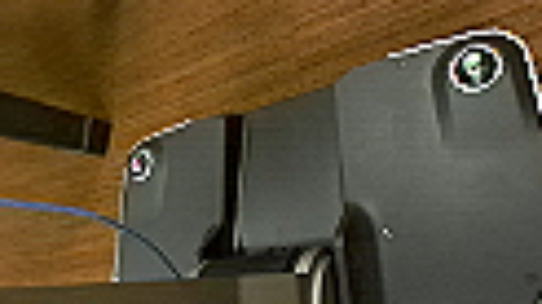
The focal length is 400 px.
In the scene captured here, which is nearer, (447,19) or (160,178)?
(447,19)

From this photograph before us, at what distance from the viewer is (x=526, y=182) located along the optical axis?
38.9 centimetres

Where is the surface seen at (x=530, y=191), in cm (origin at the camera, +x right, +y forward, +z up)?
(26.5, 38.4, -4.0)

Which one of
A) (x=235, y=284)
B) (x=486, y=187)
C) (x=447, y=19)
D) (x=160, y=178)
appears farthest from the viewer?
(x=160, y=178)

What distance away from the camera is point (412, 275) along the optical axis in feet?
1.394

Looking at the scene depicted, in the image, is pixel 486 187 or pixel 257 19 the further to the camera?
pixel 257 19

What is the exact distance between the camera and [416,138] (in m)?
0.460

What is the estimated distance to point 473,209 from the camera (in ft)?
1.346

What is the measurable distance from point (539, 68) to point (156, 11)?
0.825m

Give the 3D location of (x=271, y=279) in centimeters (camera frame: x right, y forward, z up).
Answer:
(0.0, 36.0, -11.7)

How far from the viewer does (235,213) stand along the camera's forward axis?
23.80 inches

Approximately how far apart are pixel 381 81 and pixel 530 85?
169 millimetres

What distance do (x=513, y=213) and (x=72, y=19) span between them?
3.706ft

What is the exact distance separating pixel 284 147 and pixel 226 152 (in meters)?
0.091

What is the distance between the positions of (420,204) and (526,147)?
0.124 m

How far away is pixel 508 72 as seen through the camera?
0.423 metres

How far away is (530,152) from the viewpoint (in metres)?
0.393

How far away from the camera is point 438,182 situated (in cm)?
43.5

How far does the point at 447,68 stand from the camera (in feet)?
1.511

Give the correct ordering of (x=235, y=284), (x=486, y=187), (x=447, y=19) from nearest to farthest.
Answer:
(x=235, y=284) < (x=486, y=187) < (x=447, y=19)

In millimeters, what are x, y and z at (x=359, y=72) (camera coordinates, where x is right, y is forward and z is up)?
(118, 530, 106)

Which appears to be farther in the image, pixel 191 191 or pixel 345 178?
pixel 191 191

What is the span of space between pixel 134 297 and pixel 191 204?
386 millimetres
